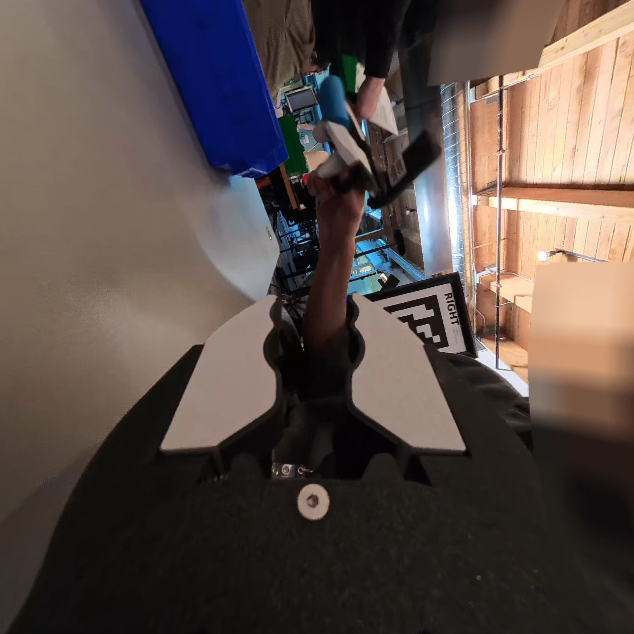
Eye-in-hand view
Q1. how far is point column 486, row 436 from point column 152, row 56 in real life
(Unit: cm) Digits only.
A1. 43.9

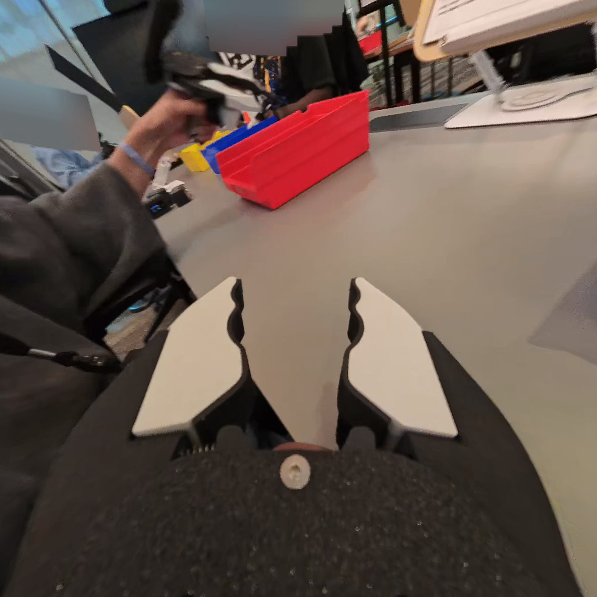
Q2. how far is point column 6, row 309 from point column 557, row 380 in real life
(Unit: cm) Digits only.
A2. 46.3

